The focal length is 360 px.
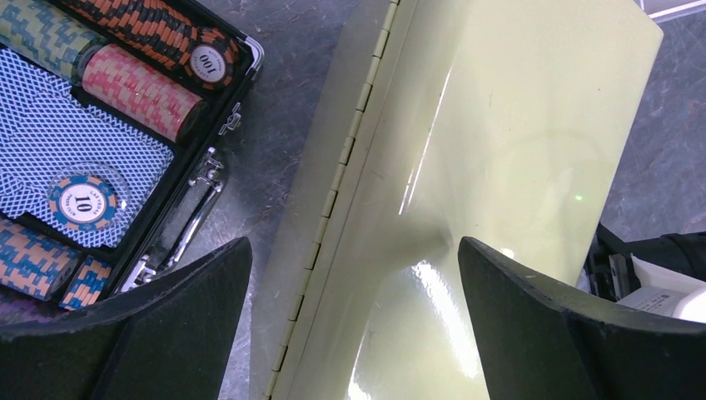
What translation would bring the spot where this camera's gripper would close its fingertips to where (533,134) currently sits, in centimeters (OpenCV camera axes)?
(8.0, -4.9, 1.1)

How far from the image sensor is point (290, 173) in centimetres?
32.7

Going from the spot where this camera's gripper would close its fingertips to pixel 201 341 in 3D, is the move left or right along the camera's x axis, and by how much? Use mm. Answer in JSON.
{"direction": "left", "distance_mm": 42}

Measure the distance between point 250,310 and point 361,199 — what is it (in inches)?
9.48

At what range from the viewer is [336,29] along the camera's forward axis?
323 mm

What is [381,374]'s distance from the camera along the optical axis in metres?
0.143

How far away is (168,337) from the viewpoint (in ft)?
0.274

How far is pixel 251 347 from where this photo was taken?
0.331 m

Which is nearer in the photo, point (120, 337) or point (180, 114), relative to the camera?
point (120, 337)

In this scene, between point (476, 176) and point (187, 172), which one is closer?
point (476, 176)

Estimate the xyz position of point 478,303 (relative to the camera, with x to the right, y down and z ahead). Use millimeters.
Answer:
(42, 36, 125)

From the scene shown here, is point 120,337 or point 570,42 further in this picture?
point 570,42

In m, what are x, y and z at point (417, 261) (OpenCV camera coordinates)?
(0.023, 0.024, 0.144)

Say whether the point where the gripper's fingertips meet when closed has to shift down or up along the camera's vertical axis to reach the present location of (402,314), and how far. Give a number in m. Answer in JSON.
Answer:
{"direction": "down", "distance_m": 0.027}

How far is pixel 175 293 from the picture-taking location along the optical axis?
88 millimetres

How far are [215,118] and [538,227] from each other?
0.227 metres

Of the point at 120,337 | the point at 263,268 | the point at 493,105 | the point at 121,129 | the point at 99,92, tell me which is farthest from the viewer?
the point at 263,268

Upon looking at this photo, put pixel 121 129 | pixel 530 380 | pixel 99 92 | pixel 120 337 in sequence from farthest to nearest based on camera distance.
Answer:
1. pixel 121 129
2. pixel 99 92
3. pixel 530 380
4. pixel 120 337

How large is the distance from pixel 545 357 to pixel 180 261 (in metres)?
0.302

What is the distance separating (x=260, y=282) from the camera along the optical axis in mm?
328

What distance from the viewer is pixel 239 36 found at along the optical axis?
0.266 metres

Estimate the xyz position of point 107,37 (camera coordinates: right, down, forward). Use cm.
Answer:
(-18.0, -11.8, 25.6)

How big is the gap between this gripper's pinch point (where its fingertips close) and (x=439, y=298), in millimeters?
42

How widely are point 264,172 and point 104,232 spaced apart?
0.129 meters

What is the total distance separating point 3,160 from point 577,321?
339 mm

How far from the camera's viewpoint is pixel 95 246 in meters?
0.265

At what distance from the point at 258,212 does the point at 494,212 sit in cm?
22.4
